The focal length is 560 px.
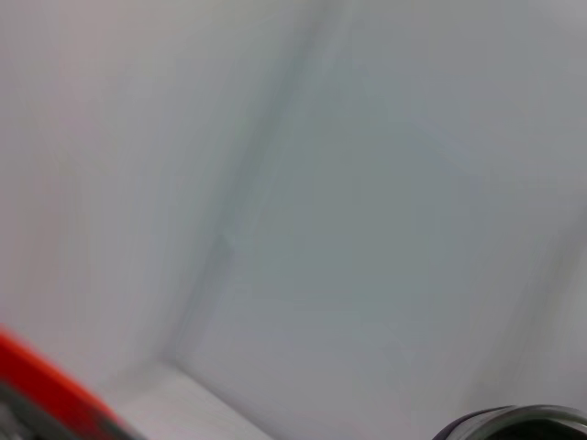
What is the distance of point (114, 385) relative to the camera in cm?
60.8

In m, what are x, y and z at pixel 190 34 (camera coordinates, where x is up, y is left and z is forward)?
(0.143, 0.073, 0.423)

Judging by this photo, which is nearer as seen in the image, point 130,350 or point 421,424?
point 130,350

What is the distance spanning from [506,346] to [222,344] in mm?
396

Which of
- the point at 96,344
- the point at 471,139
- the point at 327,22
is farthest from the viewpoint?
the point at 471,139

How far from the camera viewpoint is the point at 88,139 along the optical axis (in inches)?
15.13

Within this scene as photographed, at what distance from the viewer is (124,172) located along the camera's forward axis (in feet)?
1.43

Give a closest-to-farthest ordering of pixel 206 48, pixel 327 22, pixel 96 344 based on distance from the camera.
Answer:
pixel 206 48 < pixel 96 344 < pixel 327 22

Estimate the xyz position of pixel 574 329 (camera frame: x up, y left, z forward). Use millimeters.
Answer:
(-137, -369, 727)

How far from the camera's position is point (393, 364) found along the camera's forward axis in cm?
78.6

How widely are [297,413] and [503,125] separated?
49.4cm

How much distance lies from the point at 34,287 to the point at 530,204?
1.954 ft

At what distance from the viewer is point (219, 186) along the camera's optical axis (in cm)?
59.2

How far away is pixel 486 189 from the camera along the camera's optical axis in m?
0.74

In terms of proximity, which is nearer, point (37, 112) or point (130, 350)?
point (37, 112)

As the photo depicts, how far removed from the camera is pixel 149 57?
0.40 meters

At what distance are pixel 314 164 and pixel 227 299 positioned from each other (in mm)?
232

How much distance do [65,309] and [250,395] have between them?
0.44m

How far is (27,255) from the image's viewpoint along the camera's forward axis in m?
0.39

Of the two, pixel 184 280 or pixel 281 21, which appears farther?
pixel 184 280

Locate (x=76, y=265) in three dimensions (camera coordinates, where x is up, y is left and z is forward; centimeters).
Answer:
(-3.3, 16.6, 44.2)

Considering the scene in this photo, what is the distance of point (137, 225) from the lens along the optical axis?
489 mm

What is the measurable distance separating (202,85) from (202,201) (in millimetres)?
139
